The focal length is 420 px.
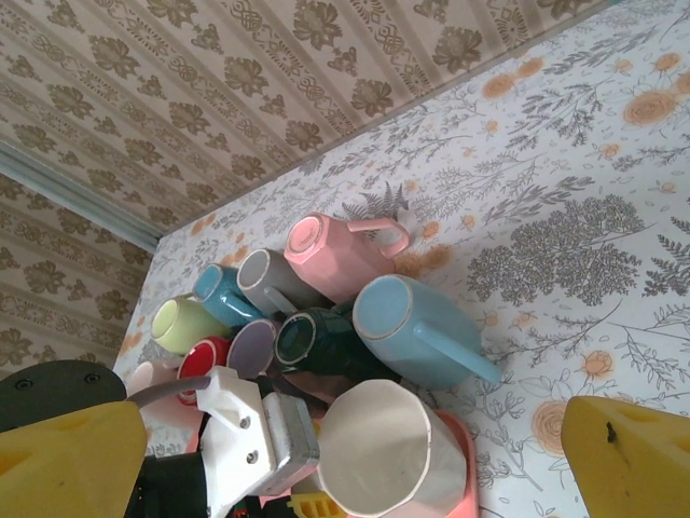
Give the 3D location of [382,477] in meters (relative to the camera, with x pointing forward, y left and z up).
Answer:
(0.311, -0.025, -0.162)

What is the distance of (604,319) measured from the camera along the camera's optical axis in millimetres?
330

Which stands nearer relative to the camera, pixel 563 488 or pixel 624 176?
pixel 563 488

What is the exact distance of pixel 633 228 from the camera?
0.349 meters

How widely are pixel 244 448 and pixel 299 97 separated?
0.562 metres

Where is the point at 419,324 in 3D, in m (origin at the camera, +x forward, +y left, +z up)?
(0.317, -0.054, -0.049)

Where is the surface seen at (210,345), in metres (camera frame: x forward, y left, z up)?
(0.481, 0.157, -0.100)

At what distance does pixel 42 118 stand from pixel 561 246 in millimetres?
842

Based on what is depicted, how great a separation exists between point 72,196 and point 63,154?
99 millimetres

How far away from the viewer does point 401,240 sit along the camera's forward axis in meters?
0.478

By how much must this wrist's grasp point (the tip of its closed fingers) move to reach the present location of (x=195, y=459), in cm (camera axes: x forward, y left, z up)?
(16.4, 9.5, -8.8)

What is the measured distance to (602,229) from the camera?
14.35 inches

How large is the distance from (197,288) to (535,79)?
0.480 meters

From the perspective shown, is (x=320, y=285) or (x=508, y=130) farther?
(x=508, y=130)

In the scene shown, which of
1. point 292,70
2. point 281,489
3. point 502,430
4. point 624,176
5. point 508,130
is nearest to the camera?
point 281,489

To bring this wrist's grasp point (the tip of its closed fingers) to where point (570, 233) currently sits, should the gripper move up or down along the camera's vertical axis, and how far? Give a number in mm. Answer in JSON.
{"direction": "up", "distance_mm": 58}

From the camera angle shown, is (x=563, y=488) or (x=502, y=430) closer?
(x=563, y=488)

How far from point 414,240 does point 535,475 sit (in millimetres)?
264

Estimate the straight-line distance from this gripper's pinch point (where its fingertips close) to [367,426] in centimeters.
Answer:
23.7

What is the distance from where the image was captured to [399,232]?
0.473m

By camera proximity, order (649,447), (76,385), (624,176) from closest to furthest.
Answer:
(649,447) → (76,385) → (624,176)

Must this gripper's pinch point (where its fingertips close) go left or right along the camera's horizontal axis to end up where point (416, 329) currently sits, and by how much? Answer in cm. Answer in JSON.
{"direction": "right", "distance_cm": 5.0}

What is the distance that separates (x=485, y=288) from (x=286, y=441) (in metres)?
0.259

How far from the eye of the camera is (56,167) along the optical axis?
832 millimetres

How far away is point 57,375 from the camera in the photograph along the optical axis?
201mm

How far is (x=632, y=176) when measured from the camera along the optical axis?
0.370 m

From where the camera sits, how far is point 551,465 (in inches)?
12.00
